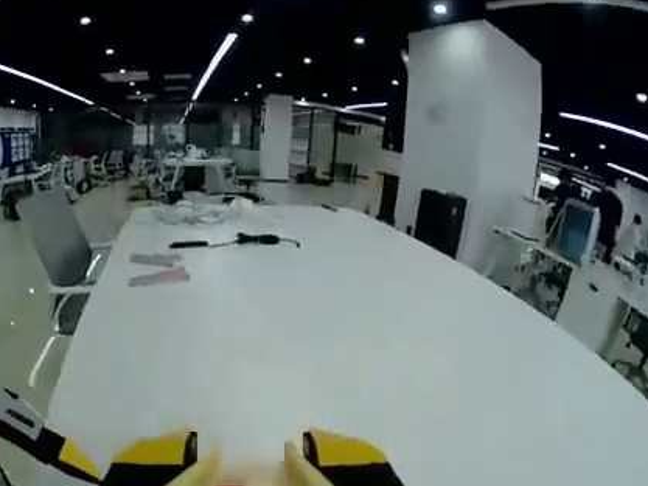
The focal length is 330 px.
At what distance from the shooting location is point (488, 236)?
2.671 metres

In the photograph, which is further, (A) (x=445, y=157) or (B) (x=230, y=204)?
(A) (x=445, y=157)

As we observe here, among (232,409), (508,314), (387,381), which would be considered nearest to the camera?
(232,409)

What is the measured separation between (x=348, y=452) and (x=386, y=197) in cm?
366.5

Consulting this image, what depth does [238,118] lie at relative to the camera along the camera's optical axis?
5.689m

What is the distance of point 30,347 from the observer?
1391 mm

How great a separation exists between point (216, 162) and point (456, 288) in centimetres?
499.2

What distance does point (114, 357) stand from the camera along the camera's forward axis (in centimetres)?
41.2

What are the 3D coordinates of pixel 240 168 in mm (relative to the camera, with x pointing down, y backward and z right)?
(-1415, -5854, -1504)

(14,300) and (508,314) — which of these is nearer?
(508,314)

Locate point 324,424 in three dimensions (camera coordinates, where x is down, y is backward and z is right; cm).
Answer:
(23.1, -37.5, 0.8)

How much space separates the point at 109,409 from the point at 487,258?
9.835ft

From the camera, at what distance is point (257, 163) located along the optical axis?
5903 millimetres

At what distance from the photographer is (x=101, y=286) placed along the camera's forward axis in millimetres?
621

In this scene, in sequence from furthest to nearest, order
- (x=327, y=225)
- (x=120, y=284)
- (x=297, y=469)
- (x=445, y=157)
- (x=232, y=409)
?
(x=445, y=157) > (x=327, y=225) > (x=120, y=284) > (x=232, y=409) > (x=297, y=469)

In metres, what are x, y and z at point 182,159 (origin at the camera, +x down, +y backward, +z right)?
(-1.543, -5.240, -2.390)

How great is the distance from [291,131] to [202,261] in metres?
5.368

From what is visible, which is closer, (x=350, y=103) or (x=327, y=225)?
(x=327, y=225)

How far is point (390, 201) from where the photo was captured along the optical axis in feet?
11.732

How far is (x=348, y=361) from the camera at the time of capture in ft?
1.704

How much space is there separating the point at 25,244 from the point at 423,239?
462.6cm

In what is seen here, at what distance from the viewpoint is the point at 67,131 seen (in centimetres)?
495.1

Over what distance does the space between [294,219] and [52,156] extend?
251.39 inches
